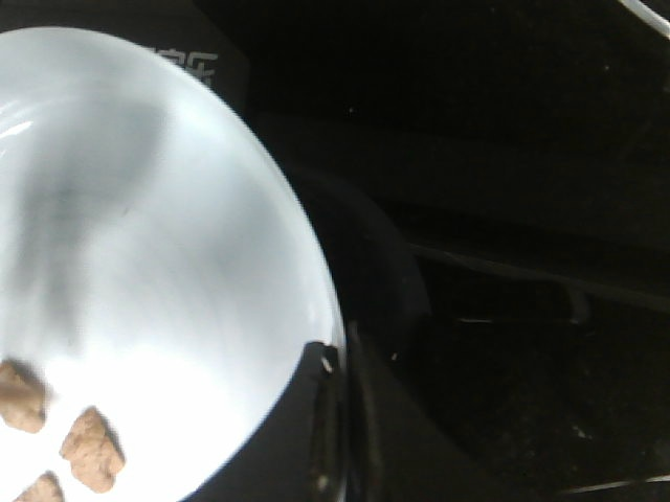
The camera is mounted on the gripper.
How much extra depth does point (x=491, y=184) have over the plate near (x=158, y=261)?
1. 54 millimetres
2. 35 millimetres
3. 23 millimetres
3
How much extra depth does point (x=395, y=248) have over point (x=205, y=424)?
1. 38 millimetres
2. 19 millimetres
1
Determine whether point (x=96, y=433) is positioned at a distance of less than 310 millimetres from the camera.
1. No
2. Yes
2
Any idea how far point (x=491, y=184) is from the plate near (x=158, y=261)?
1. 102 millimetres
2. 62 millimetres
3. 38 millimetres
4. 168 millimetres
1
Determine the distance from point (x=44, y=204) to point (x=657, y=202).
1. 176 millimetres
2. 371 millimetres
1
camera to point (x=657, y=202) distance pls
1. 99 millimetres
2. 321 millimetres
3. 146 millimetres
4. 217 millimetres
3
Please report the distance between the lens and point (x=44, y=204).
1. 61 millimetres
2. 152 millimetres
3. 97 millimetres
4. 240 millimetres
2
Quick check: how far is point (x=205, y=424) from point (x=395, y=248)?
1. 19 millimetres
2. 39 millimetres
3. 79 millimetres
3
